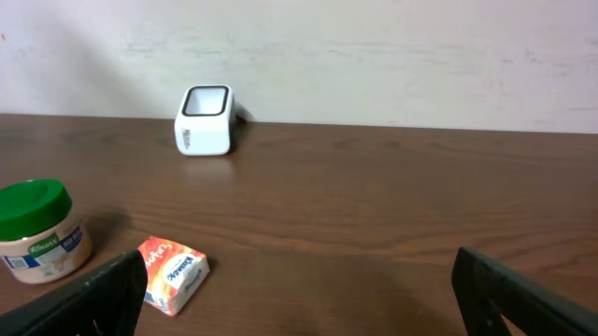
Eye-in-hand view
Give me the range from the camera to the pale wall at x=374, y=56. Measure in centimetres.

53.2 centimetres

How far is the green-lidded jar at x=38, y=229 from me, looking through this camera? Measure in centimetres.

26.5 centimetres

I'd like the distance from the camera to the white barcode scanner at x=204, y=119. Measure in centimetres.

47.7 centimetres

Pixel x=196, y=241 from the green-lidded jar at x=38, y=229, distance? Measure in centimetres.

14.1 centimetres

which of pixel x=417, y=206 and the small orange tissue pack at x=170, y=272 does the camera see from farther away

Pixel x=417, y=206

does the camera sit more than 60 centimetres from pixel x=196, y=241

No

